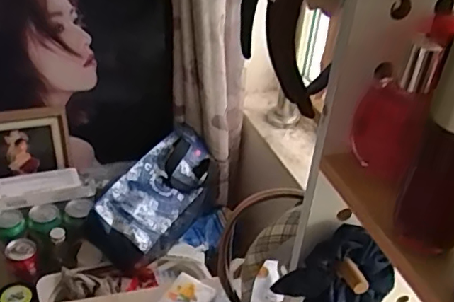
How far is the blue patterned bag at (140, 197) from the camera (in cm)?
98.6
